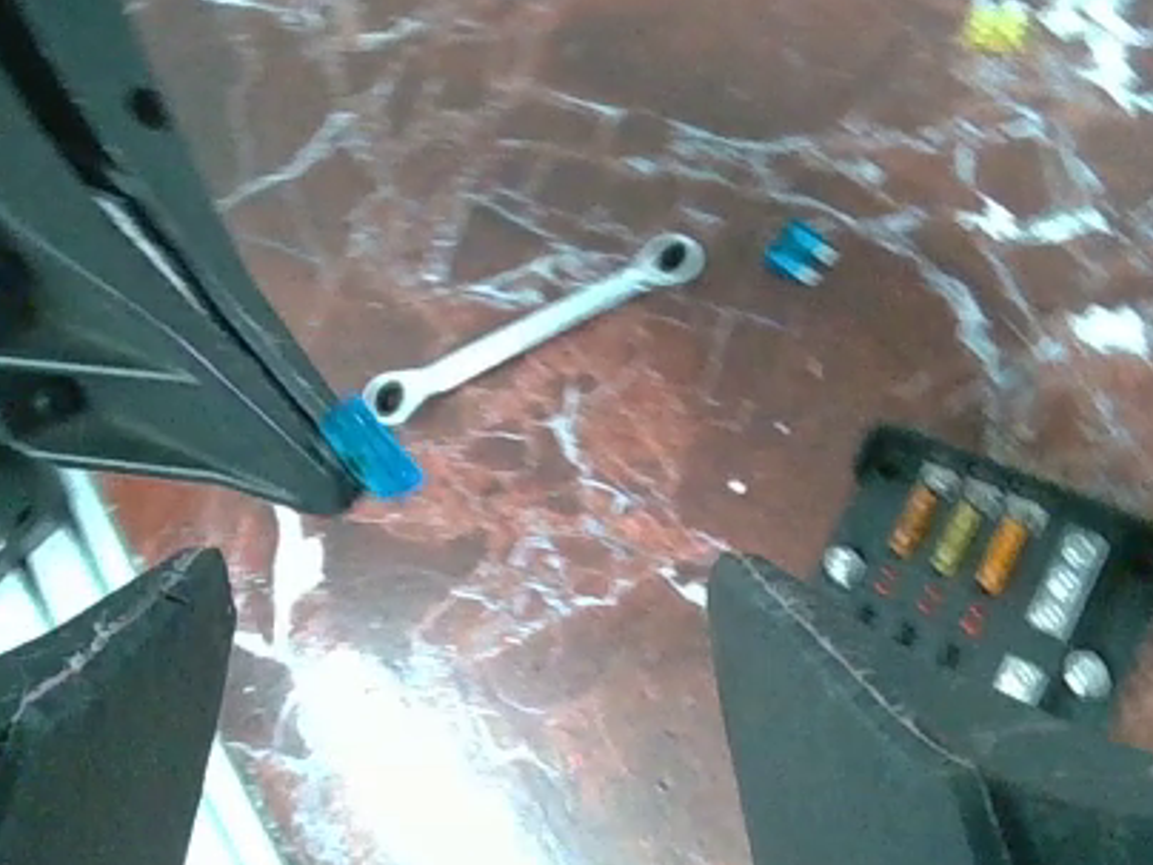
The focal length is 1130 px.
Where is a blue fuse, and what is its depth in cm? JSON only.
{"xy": [358, 435], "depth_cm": 19.6}
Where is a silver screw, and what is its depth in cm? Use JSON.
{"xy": [1085, 672], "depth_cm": 29.1}
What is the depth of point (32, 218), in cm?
18.7
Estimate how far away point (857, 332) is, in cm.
36.9
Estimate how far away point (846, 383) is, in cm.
36.6
